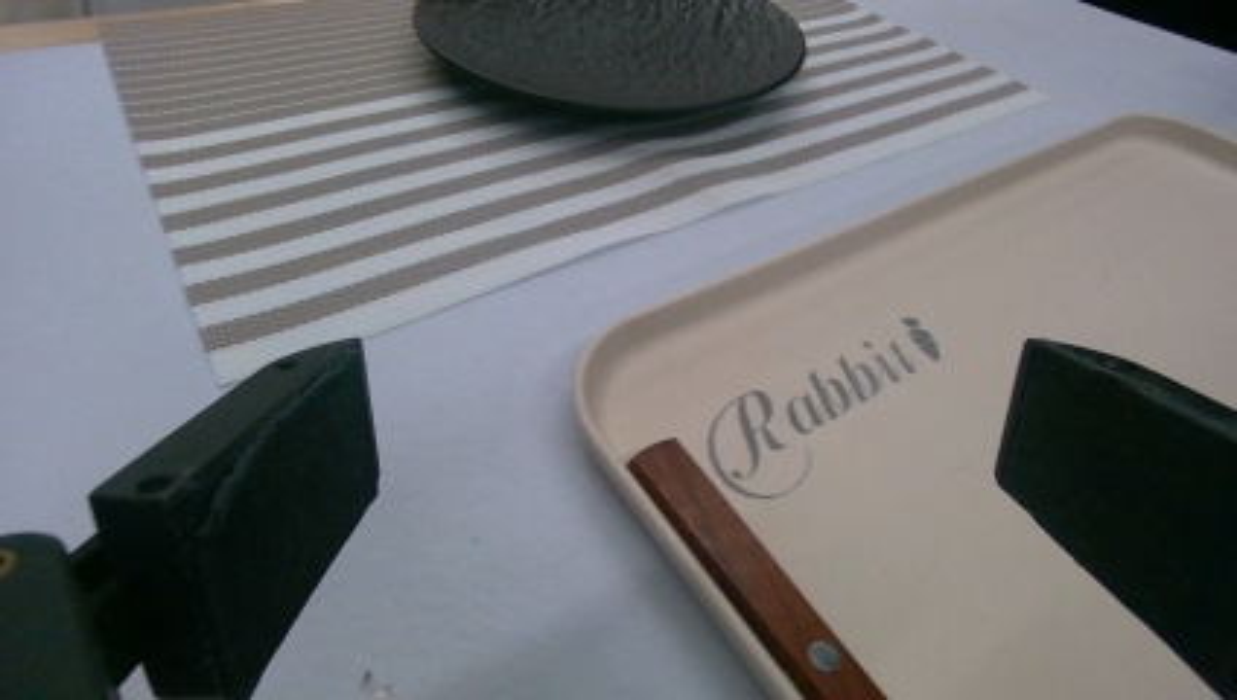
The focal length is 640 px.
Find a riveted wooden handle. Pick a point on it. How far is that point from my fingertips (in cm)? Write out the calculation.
Where the fingertips would meet: at (675, 361), depth ≈ 11.2 cm
Riveted wooden handle: at (684, 491), depth ≈ 15.5 cm
Ahead = object depth − fingertip depth = 15.5 − 11.2 = 4.3 cm
Right of the fingertips ≈ 0.6 cm
Down from the fingertips ≈ 3.2 cm
Straight-line distance = √(ahead² + right² + down²) = √(4.3² + 0.6² + 3.2²) = 5.4 cm
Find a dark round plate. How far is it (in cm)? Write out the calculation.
Position in the image: (652, 56)
Edge pixels: (441, 56), (803, 56)
Size in pixels = 803 − 441 = 362 px
Physical size ≈ 18.0 cm
Distance = focal length × physical size ÷ size in pixels = 640 × 18.0 ÷ 362 = 31.8 cm
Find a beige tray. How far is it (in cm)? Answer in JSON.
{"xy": [1075, 249], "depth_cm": 26.3}
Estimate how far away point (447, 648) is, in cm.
13.8
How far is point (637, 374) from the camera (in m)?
0.194
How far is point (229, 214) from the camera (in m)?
0.233
